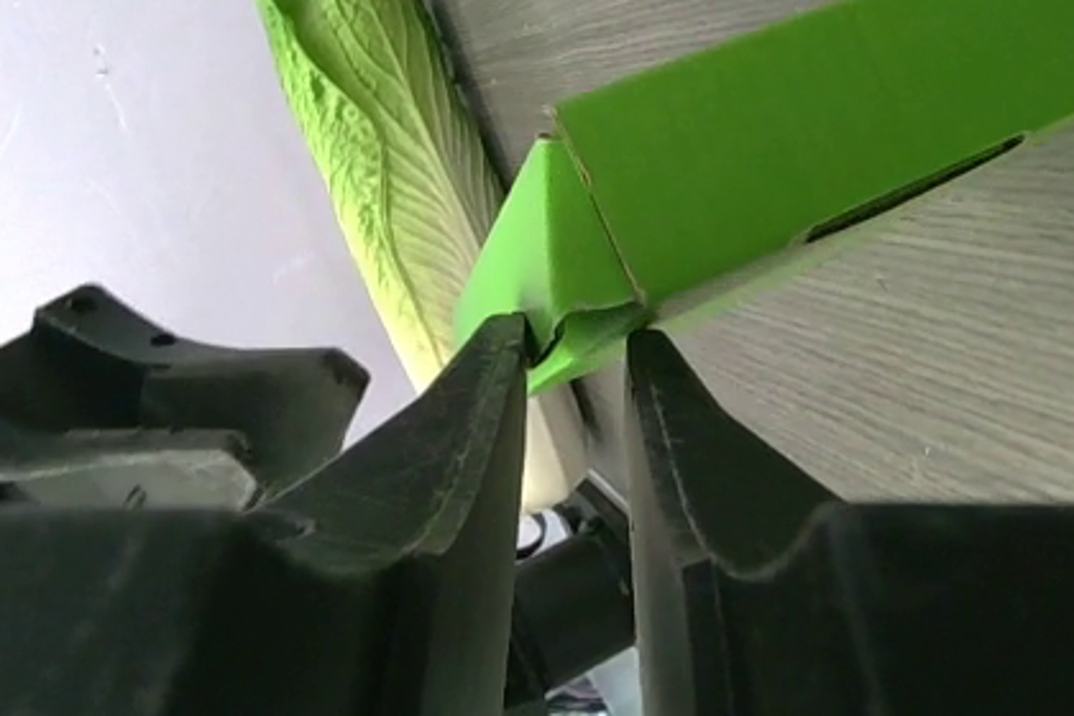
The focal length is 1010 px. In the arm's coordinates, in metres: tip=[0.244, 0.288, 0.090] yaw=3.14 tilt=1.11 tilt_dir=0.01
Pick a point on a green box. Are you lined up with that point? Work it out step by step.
Green box: at (704, 175)
Where the gripper would land if lowered vertically: (982, 167)
Gap right in the picture: about 0.007 m, after correcting for the viewing angle (in raw pixels, the point is left of the landing spot)
Gap up in the picture: about 0.036 m
Picture right, in the arm's axes = (cos(yaw), sin(yaw)) = (cos(3.14), sin(3.14)) = (-1.000, 0.002)
Picture up, in the arm's axes = (-sin(yaw), cos(yaw)) = (-0.002, -1.000)
Move = gap right * picture right + gap up * picture up = 0.007 * (-1.000, 0.002) + 0.036 * (-0.002, -1.000) = (-0.007, -0.036) m
New position = tip + move = (0.244, 0.288) + (-0.007, -0.036) = (0.237, 0.252) m
Distance to move = sqrt((-0.007)^2 + (-0.036)^2) = 0.037 m
Lined up (within 0.02 m)? 0.037 >= 0.02, so no
